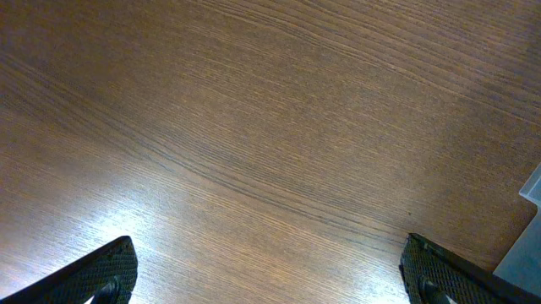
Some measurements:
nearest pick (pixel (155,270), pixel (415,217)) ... Pixel (415,217).
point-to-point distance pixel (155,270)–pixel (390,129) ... 305 millimeters.
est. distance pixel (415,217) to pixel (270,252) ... 154 millimeters.
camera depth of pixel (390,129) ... 260 millimeters.
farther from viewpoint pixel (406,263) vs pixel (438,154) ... Pixel (438,154).
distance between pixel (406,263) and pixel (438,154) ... 203 millimeters.
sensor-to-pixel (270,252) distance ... 300 millimeters.
